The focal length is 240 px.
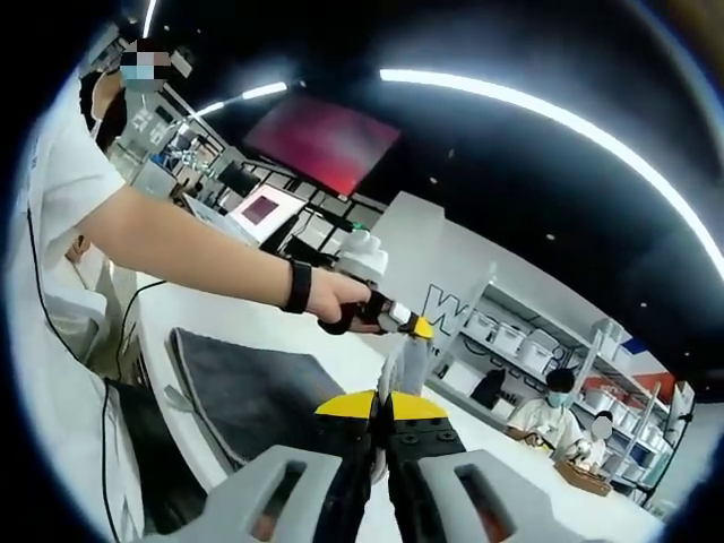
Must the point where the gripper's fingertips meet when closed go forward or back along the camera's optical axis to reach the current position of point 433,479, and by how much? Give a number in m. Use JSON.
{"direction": "back", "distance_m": 0.082}

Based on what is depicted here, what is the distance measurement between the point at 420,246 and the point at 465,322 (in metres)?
1.260

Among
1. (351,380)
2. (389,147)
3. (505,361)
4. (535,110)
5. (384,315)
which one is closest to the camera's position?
(384,315)

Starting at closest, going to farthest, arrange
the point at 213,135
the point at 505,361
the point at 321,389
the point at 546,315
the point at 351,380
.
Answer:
the point at 321,389
the point at 351,380
the point at 546,315
the point at 505,361
the point at 213,135

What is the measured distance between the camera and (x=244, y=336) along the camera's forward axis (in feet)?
1.361

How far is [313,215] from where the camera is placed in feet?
14.716

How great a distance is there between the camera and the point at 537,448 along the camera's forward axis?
2.712 ft

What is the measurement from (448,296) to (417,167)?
1.735 m

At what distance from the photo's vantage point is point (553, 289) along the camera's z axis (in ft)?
8.175

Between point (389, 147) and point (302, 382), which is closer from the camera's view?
point (302, 382)

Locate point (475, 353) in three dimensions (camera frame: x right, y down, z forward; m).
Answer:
(1.198, 0.833, 2.555)

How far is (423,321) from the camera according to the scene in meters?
0.359

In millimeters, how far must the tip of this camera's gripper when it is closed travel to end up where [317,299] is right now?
180

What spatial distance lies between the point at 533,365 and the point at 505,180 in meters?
1.937

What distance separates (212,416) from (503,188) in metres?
2.883

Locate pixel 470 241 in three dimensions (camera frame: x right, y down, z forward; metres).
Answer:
(1.293, -0.558, 3.008)

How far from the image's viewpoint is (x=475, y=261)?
2923 millimetres

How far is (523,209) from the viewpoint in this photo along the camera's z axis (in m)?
2.268

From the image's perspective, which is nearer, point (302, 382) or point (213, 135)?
point (302, 382)

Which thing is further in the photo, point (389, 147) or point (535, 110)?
point (535, 110)

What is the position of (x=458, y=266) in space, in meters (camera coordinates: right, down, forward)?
(1.096, -0.214, 2.958)

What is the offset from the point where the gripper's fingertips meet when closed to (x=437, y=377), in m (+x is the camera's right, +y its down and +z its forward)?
(0.607, 0.868, 2.028)

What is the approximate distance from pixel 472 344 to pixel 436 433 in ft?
9.365

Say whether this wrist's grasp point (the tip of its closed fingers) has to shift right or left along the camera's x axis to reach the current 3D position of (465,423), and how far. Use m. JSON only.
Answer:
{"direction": "right", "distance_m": 0.363}

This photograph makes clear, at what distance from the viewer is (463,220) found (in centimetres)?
313.4

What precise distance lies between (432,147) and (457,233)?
3.972 feet

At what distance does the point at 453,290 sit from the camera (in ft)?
9.519
